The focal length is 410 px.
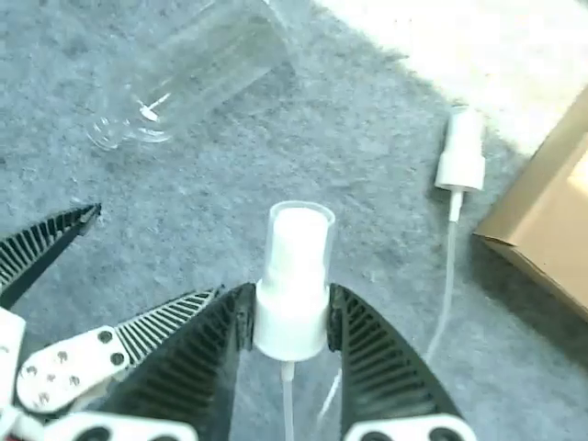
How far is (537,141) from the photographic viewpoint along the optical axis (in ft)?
0.72

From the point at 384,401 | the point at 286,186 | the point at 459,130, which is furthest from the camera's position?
the point at 286,186

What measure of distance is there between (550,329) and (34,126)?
30.9cm

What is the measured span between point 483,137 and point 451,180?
0.122 feet

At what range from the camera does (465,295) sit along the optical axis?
0.23m

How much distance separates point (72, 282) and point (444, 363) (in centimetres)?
21.7

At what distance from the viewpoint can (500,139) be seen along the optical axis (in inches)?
8.69

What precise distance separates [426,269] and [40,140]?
0.756 feet

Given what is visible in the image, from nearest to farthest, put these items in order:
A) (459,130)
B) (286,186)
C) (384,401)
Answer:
(384,401)
(459,130)
(286,186)

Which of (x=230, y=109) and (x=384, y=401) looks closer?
(x=384, y=401)

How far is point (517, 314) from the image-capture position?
0.23 m

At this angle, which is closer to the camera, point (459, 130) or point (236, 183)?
point (459, 130)

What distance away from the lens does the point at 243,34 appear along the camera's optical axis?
0.745ft

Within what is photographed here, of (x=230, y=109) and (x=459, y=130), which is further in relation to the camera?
(x=230, y=109)

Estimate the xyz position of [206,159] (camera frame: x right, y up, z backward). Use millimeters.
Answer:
(-55, 35, -232)

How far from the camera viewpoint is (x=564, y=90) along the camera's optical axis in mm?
218

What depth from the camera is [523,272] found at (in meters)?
0.22

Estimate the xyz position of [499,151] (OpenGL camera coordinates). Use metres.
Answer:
(0.103, 0.037, -0.221)

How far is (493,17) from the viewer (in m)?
0.22

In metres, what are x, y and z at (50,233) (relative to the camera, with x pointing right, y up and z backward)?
(-0.112, -0.006, -0.184)

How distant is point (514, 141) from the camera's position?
22.0 cm

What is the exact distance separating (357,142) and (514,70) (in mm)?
90

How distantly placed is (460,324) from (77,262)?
0.22 meters
